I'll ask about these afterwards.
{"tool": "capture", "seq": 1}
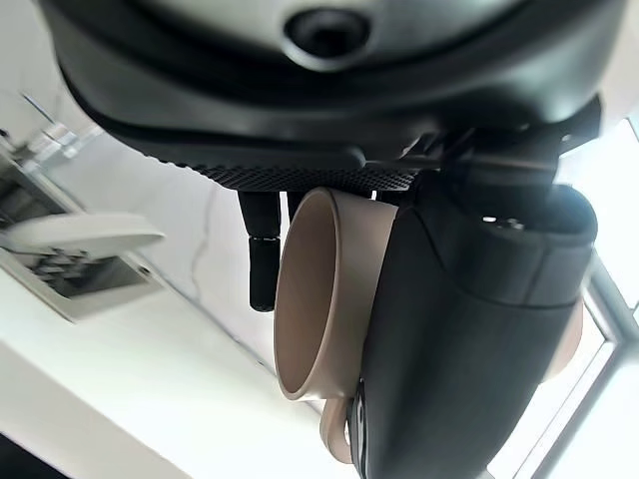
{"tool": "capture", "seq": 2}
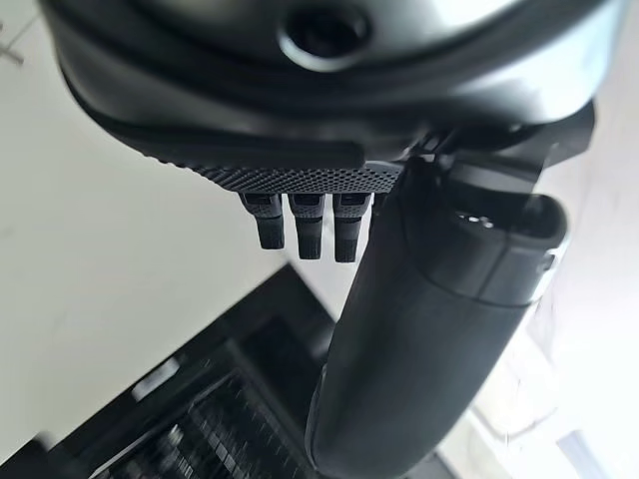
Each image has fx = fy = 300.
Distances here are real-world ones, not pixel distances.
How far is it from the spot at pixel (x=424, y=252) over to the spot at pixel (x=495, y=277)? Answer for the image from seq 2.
14 millimeters
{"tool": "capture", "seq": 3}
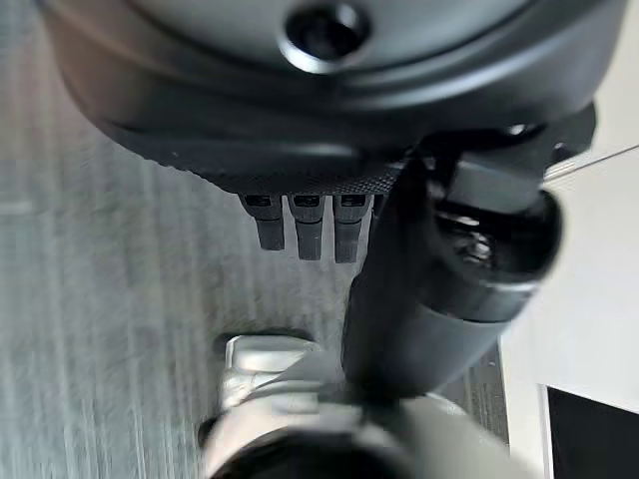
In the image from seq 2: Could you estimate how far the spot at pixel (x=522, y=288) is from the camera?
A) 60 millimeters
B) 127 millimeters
A)
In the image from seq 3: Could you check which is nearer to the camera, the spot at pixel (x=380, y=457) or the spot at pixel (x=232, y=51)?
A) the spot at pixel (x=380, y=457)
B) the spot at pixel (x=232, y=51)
B)
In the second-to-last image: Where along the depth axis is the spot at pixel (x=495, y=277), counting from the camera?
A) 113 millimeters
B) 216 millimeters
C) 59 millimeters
C)
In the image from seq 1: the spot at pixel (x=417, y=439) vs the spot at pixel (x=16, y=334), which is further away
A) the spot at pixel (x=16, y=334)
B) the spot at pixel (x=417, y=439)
A)
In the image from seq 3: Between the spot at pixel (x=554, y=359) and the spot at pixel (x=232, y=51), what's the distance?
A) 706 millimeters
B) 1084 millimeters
A)
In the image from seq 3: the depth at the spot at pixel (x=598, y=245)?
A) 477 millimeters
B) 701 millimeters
A)
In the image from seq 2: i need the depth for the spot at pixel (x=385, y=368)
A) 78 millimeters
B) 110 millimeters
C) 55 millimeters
A)
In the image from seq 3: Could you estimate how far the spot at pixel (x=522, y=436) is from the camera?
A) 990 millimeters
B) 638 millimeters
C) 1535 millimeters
B)
